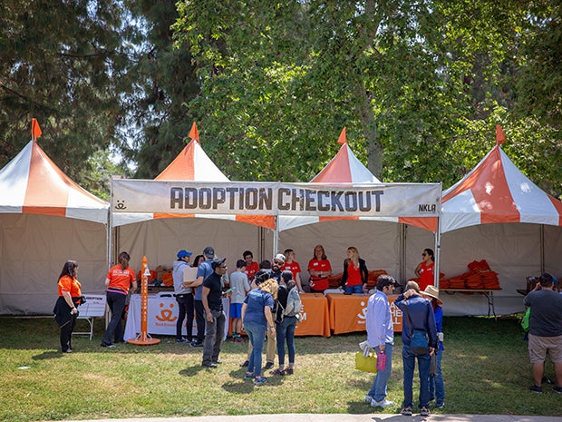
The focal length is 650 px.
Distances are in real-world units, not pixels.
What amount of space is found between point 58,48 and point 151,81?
4808 millimetres

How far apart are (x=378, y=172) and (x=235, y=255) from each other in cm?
587

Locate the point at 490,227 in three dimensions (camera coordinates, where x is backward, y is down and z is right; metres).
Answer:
(-15.21, 0.38, 4.90)

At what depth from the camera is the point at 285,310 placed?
29.1 ft

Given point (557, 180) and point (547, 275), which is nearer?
point (547, 275)

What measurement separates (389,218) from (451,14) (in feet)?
31.2

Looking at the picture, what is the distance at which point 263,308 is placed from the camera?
832cm

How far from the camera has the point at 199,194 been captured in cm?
1140

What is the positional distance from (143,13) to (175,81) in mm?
2729

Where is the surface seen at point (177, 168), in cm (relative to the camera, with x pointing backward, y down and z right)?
(-1360, -89, -218)

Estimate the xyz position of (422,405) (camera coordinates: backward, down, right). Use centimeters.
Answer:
(-726, 216, 158)

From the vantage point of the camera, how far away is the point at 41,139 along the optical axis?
21.2 meters

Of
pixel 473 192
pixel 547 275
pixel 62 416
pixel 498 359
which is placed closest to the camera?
pixel 62 416

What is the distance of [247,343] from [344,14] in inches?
403

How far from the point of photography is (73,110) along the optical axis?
2184cm

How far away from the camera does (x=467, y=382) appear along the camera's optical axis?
8871 millimetres

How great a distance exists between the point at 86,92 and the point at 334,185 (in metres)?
13.0

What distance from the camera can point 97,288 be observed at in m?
14.6

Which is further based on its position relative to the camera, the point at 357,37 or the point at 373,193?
the point at 357,37

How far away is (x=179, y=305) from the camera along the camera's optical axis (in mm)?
11588

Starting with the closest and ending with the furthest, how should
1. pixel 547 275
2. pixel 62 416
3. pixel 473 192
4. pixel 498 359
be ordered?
1. pixel 62 416
2. pixel 547 275
3. pixel 498 359
4. pixel 473 192

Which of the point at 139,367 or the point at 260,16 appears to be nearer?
the point at 139,367

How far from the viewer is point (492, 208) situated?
12359mm
